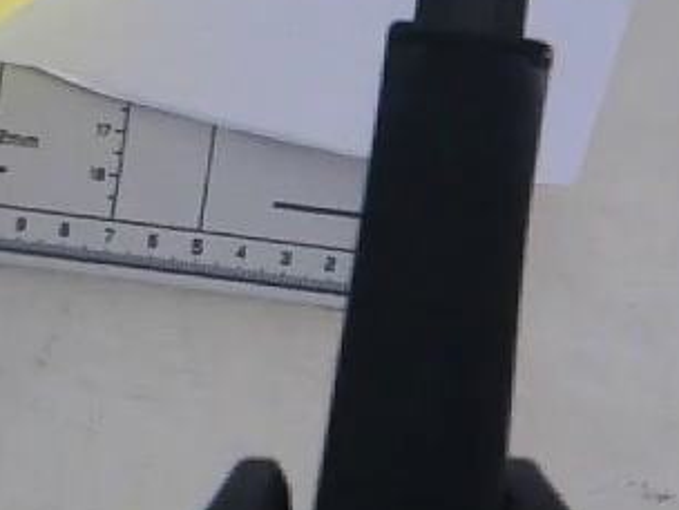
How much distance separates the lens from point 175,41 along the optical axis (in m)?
0.26

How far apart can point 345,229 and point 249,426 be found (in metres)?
0.07

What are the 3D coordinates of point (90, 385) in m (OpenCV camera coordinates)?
(-0.065, 0.034, 0.292)

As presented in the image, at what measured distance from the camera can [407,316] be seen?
0.10 meters

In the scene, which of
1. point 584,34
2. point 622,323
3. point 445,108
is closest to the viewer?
point 445,108

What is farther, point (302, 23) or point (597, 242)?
point (597, 242)

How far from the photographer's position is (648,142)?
283 millimetres

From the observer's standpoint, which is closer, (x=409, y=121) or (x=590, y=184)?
(x=409, y=121)

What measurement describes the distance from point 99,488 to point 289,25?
0.424 feet

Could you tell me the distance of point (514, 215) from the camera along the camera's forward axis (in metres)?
0.11

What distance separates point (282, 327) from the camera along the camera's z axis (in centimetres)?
28.9

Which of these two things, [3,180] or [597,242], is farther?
[597,242]

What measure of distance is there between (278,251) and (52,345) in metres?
0.08

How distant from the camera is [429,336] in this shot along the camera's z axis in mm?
104

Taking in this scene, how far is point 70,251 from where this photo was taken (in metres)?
0.26

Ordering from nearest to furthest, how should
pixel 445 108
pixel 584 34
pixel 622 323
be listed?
pixel 445 108 → pixel 584 34 → pixel 622 323

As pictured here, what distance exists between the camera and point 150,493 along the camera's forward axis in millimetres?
289

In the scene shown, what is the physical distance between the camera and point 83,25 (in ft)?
0.85

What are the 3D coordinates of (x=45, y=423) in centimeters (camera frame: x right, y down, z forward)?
(-7.6, 4.4, 29.3)

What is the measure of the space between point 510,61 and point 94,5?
172 millimetres

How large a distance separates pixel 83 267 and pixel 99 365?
1.76 inches

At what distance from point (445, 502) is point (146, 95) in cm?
17.3

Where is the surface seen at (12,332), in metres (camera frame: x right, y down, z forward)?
(-0.086, 0.020, 0.295)
